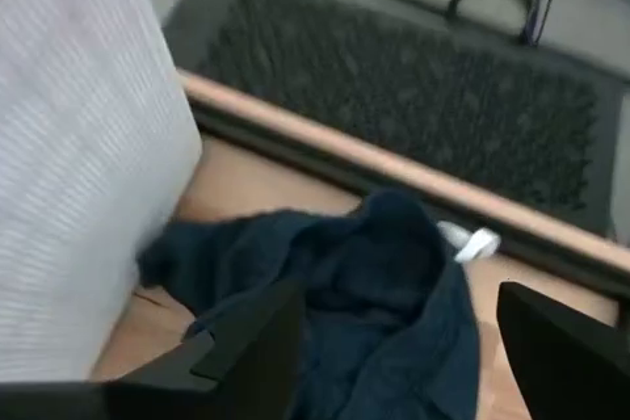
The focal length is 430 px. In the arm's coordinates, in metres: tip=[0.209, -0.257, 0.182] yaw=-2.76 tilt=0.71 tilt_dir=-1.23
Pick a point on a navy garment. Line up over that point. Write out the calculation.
Navy garment: pixel (386, 391)
Spot straight below the gripper: (371, 344)
Gap right in the picture: about 0.009 m
Gap up in the picture: about -0.027 m
Picture right, in the arm's axes = (cos(yaw), sin(yaw)) = (cos(-2.76), sin(-2.76)) = (-0.928, -0.372)
Picture up, in the arm's axes = (-sin(yaw), cos(yaw)) = (0.372, -0.928)
Move = gap right * picture right + gap up * picture up = 0.009 * (-0.928, -0.372) + (-0.027) * (0.372, -0.928) = (-0.018, 0.022) m
New position = tip + move = (0.209, -0.257) + (-0.018, 0.022) = (0.191, -0.235) m
Distance to move = sqrt((-0.018)^2 + 0.022^2) = 0.028 m
Lined up before moving (within 0.02 m)? 0.028 >= 0.02, so no
